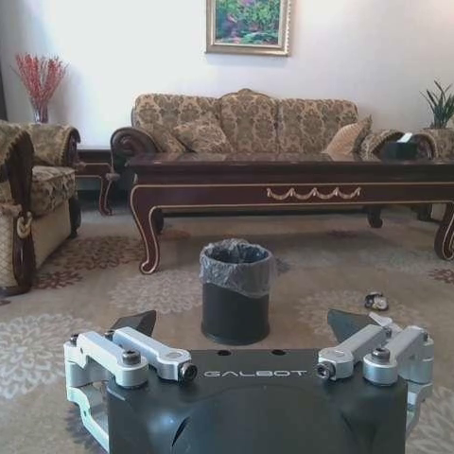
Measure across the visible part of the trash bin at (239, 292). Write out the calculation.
Actual size ≈ 20.1 cm
Opposite edges: (202, 292), (269, 292)
Apparent size = 269 - 202 = 67 px
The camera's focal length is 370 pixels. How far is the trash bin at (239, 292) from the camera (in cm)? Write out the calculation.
Distance = focal length * actual size / apparent size = 370 * 20.1 / 67 = 111.0 cm
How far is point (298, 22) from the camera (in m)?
3.457
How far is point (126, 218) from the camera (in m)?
2.776
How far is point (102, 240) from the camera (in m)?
2.218
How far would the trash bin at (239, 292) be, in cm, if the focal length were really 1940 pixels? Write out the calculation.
Distance = focal length * actual size / apparent size = 1940 * 20.1 / 67 = 582.0 cm
